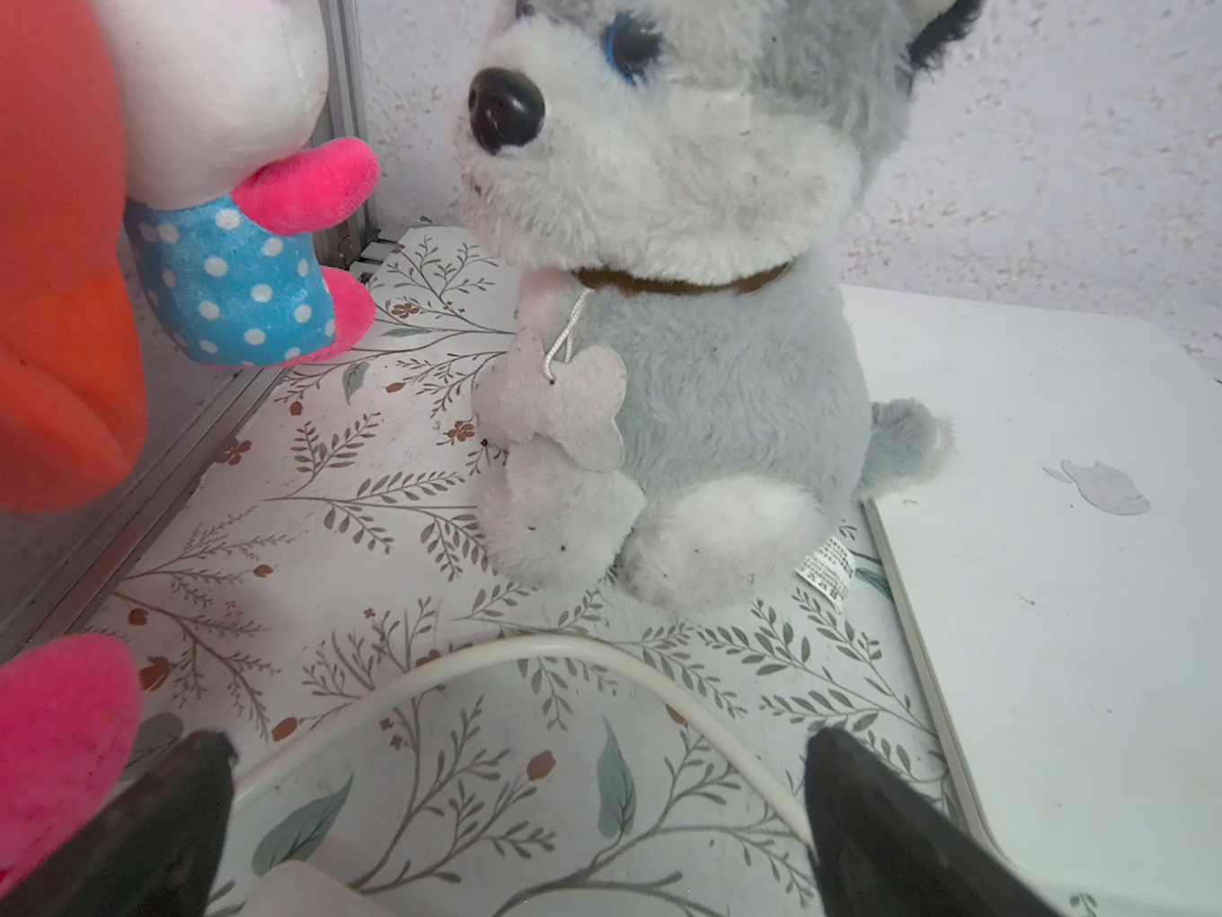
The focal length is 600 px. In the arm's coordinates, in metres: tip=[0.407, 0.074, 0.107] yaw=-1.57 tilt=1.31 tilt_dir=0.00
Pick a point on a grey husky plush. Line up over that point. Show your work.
Grey husky plush: at (693, 257)
Where the gripper would land: (530, 914)
Gap right in the image ≈ 0.038 m
Gap up in the image ≈ 0.100 m
Image right, in the arm's axes = (cos(yaw), sin(yaw)) = (cos(-1.57), sin(-1.57)) = (0.001, -1.000)
Image up, in the arm's axes = (-sin(yaw), cos(yaw)) = (1.000, 0.001)
Move = gap right · image right + gap up · image up = 0.038 · (0.001, -1.000) + 0.100 · (1.000, 0.001) = (0.100, -0.038) m
Goal = tip + move = (0.407, 0.074) + (0.100, -0.038) = (0.507, 0.036) m
Length of the move = √(0.100² + (-0.038)²) = 0.107 m
Lined up before the move (within 0.02 m)? 0.107 ≥ 0.02, so no
